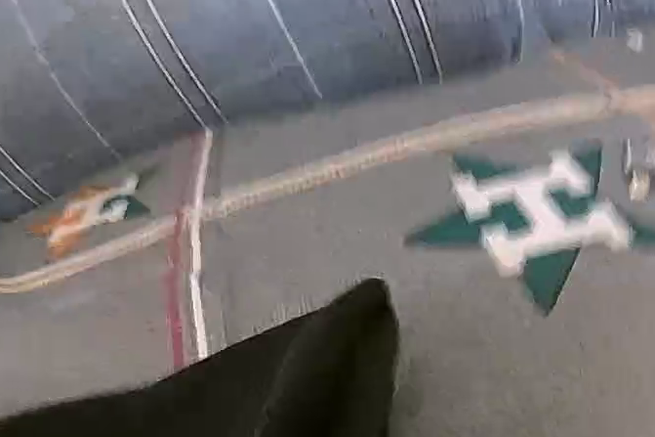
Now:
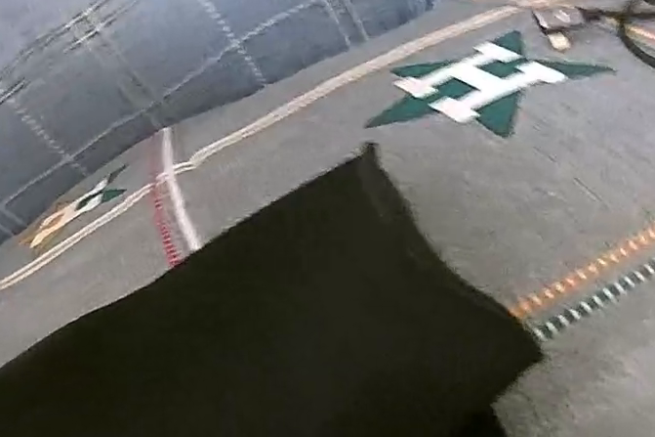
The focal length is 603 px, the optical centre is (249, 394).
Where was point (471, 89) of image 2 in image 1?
[529, 223]
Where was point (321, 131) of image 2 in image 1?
[359, 223]
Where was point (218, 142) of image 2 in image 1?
[253, 189]
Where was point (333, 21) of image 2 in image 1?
[408, 56]
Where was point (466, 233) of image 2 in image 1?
[466, 433]
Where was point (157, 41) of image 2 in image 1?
[215, 39]
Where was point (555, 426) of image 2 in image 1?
out of view
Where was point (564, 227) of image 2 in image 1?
out of view
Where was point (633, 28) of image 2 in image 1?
out of view
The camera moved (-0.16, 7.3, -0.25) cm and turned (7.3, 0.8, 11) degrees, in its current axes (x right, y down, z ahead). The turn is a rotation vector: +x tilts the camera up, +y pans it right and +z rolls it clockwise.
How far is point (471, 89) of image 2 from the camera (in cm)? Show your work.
In image 1: (529, 223)
Lens distortion: too large to triangulate
Depth by eye: about 22.5 cm
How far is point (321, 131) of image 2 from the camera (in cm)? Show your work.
In image 1: (359, 223)
Lens distortion: too large to triangulate
Depth by eye: about 25.8 cm
